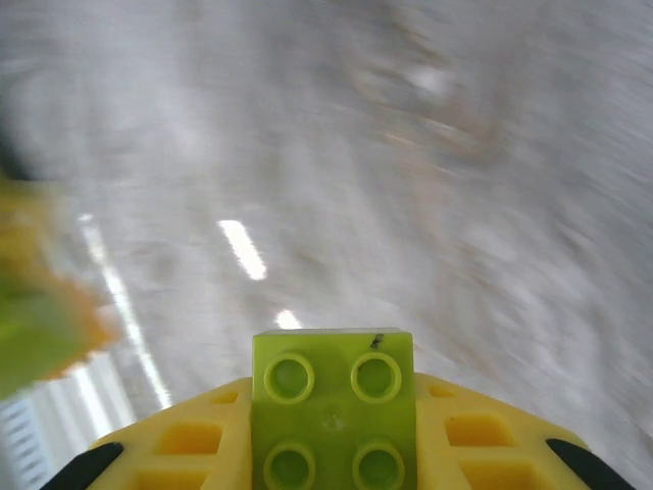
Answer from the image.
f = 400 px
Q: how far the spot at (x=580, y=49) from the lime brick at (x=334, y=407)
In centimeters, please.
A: 22.4
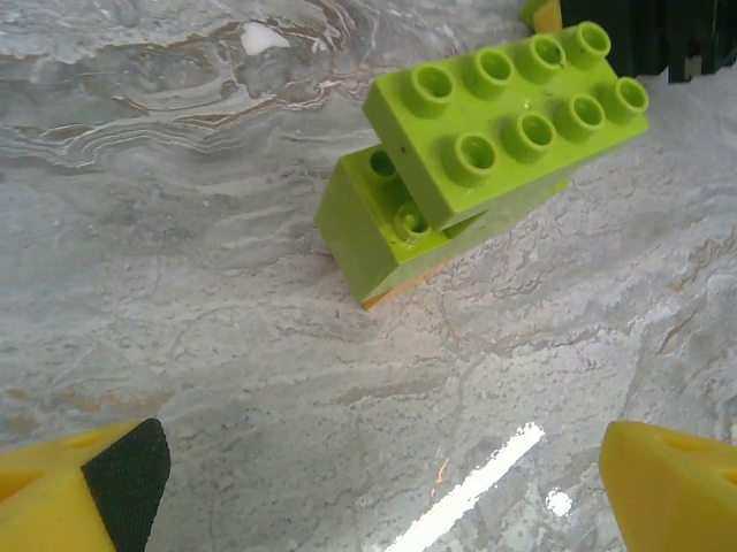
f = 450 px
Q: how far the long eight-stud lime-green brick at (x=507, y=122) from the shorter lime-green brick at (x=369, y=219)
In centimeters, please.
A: 3.9
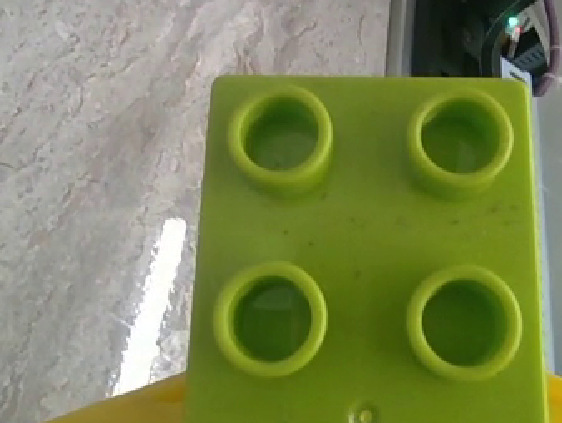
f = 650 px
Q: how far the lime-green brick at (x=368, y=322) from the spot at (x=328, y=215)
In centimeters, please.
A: 1.0
